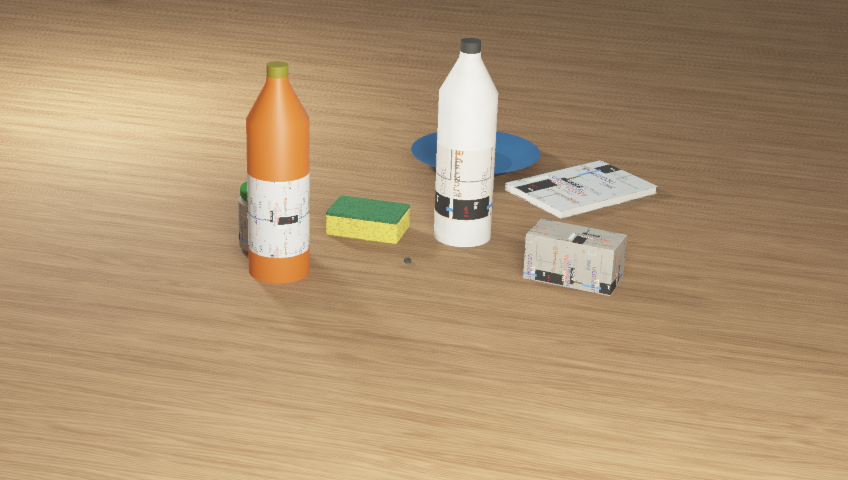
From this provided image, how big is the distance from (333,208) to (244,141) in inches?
17.23

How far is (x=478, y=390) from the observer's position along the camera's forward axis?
72.02 inches

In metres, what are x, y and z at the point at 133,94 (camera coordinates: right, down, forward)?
(-0.565, -0.283, 2.857)

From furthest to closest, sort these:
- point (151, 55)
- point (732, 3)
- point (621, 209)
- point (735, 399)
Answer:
point (732, 3) → point (151, 55) → point (621, 209) → point (735, 399)

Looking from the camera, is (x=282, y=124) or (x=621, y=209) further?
(x=621, y=209)

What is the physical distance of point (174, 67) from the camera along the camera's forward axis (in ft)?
9.931

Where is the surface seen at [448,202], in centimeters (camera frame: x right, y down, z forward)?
(3.7, -5.6, 221.2)

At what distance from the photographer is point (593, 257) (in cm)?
207.8

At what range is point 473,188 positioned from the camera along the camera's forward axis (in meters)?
2.196

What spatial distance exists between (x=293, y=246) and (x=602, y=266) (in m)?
0.438

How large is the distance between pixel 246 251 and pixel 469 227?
1.105 feet

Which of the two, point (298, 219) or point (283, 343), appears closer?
point (283, 343)

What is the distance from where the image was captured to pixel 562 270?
82.87 inches

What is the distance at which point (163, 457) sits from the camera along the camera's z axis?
1.666 meters

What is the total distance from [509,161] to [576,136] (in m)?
0.202

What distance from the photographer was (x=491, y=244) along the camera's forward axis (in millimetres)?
2245

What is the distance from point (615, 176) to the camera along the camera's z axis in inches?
98.10

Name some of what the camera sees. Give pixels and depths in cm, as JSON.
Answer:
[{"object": "box", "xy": [574, 256], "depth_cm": 208.9}]
